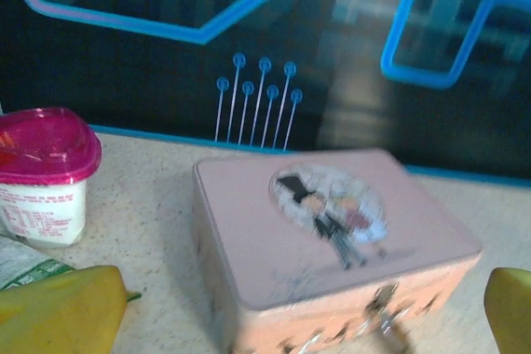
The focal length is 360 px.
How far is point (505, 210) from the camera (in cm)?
57.4
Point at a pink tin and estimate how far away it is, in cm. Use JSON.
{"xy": [327, 248], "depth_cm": 30.2}
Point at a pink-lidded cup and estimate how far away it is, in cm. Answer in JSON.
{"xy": [47, 168], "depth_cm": 28.1}
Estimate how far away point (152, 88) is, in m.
0.521
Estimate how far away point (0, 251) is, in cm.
29.7
